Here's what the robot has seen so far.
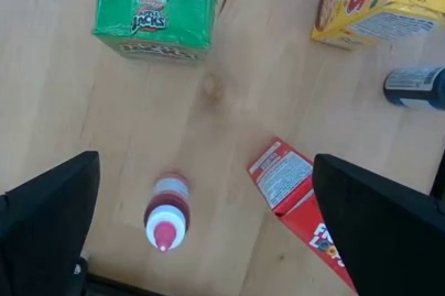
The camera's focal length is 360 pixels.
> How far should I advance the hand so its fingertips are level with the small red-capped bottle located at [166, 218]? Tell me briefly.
About 10.6cm along the axis.
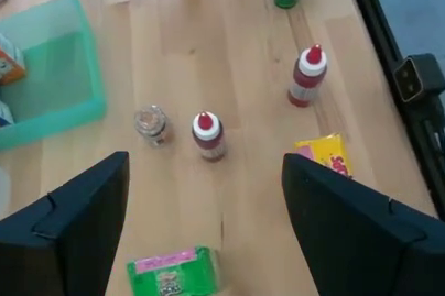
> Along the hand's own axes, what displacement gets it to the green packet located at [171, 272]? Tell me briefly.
1.1cm to the left, 17.7cm down and 13.6cm forward, gripper frame.
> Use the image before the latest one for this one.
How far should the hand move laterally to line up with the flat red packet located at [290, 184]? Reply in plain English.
6.4cm to the right to line up with the flat red packet located at [290, 184].
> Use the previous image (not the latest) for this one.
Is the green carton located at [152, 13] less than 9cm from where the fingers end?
no
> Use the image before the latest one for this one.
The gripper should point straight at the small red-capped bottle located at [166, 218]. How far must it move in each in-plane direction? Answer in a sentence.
Jog 1.4cm to the left and 10.0cm down.
